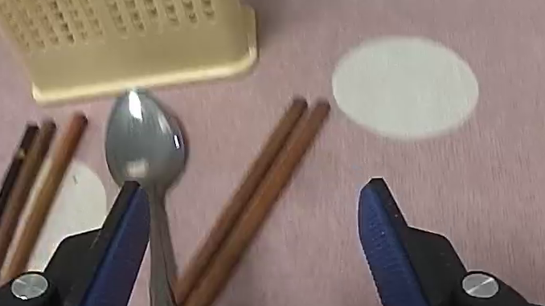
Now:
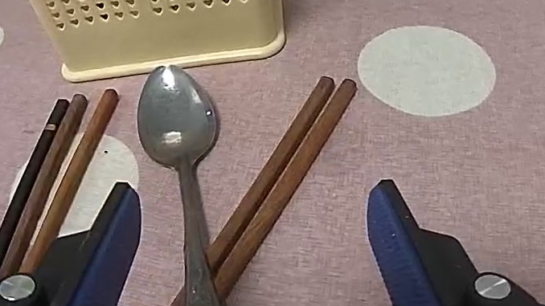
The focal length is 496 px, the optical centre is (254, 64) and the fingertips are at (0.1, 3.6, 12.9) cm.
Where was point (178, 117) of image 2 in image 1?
[144, 144]
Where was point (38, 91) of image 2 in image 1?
[10, 114]
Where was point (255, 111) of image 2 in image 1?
[225, 134]
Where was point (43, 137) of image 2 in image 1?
[13, 165]
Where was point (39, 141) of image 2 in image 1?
[9, 169]
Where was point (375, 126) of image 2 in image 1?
[350, 149]
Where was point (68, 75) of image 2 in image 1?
[38, 97]
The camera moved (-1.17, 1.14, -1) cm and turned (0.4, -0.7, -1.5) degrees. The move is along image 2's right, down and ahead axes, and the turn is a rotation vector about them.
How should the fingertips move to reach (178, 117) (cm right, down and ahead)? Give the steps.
In image 1: (144, 144)
Lens distortion: small
With the camera's turn undone = (144, 144) rotated by (-0.4, 0.7, 1.5) degrees = (148, 145)
Parallax in x = 148 - 178 = -30 px
Pixels from centre = 148 - 254 = -106 px
Depth = (focal length * move right - pixels from centre * move ahead) / parallax = (496 * (-1.17) - (-106) * (-1)) / (-30) = (-580.32 - 106) / (-30) = -686.32 / (-30) = 22.9 cm
Right of the camera = (x - centre x) * depth / focal length = (178 - 254) * 22.9 / 496 = -3.5 cm
Down from the camera = (y - centre y) * depth / focal length = (117 - 64) * 22.9 / 496 = 2.4 cm
Offset = (right, down, depth) - fingertips = (-3.5, 2.4, 22.9) - (0.1, 3.6, 12.9) = (-3.6, -1.2, 10.0) cm
Would the fingertips close on that exact spot? no
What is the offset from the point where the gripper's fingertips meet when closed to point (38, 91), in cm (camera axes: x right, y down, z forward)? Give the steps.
In image 1: (10, 114)
Lens distortion: too large to triangulate
Estimated depth ≈ 27.7 cm
Right of the camera ≈ -13.0 cm
Down from the camera ≈ 1.6 cm
Offset = (right, down, depth) - fingertips = (-13.0, 1.6, 27.7) - (0.1, 3.6, 12.9) = (-13.1, -2.0, 14.8) cm
Would the fingertips close on that exact spot? no
